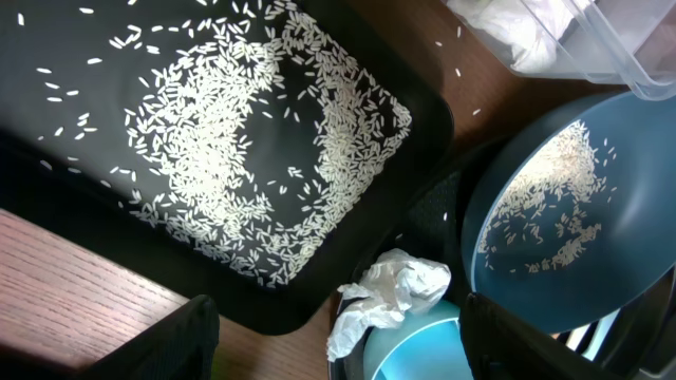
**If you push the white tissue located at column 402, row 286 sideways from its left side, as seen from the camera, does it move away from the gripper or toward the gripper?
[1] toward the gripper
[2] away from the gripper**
[2] away from the gripper

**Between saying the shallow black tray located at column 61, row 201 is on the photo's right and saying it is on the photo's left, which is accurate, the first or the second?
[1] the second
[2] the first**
[1] the second

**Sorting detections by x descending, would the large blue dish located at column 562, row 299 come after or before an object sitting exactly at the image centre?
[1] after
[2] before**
[2] before

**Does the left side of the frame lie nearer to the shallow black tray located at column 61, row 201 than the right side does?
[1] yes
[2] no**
[1] yes

